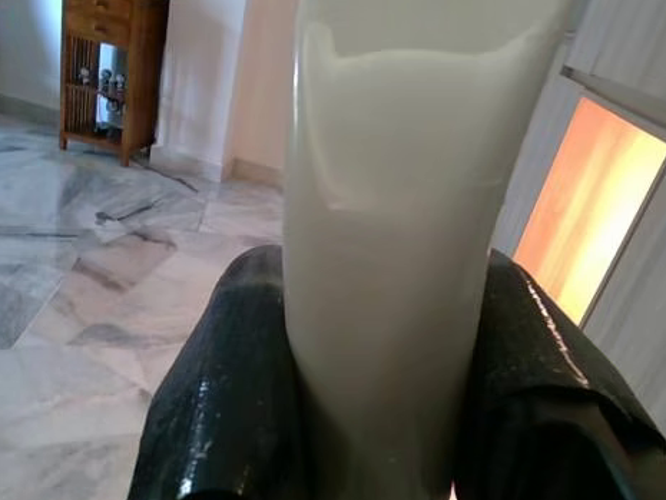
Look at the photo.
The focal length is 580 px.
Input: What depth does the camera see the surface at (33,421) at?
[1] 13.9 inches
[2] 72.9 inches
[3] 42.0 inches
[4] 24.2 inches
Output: 3
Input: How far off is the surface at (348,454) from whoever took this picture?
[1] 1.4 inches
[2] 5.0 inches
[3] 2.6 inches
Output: 3
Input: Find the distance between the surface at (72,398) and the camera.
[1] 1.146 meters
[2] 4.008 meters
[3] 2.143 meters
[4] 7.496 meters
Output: 1
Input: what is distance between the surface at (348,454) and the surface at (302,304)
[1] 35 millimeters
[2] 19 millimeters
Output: 2
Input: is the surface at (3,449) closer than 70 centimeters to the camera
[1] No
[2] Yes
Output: 1
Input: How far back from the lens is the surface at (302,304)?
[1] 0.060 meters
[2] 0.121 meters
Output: 1
